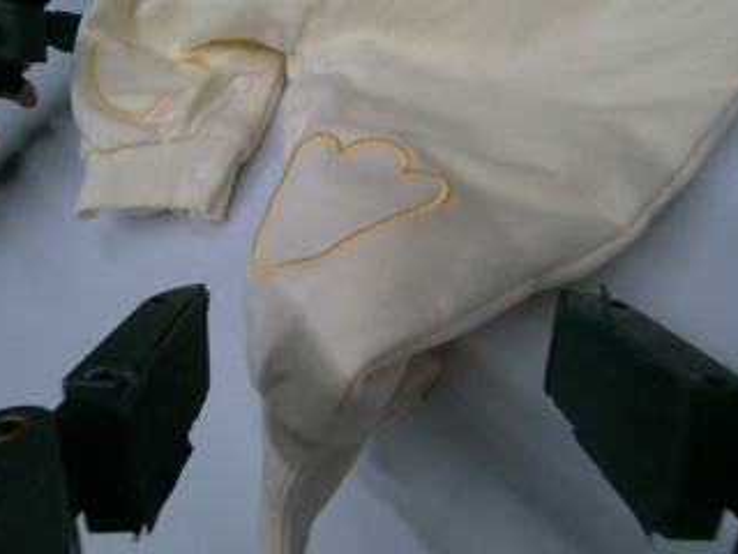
> Does the gap between the lens and the surface at (547, 444) exceed 200 mm?
a. Yes
b. No
b
> Find the real distance, not the image one, between the surface at (536, 287) and the surface at (506, 282).
13 mm
> Is it more than 100 mm from the camera to the surface at (305, 271)?
a. No
b. Yes
b
> What is the depth value of the surface at (183, 125)?
a. 111 mm
b. 493 mm
c. 53 mm
d. 234 mm
d
